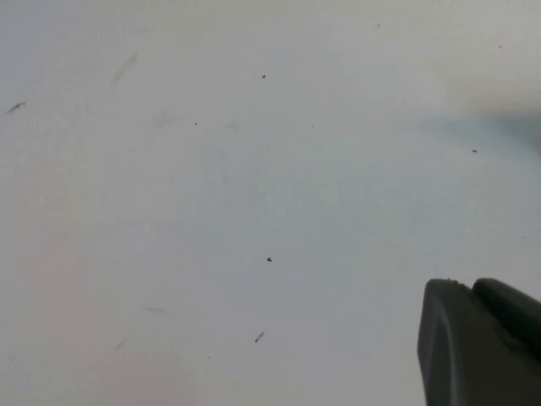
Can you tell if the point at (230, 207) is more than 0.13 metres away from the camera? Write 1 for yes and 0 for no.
1
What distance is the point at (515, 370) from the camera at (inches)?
2.5 inches
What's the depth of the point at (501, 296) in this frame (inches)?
3.8 inches
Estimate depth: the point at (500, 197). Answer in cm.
24.7 centimetres
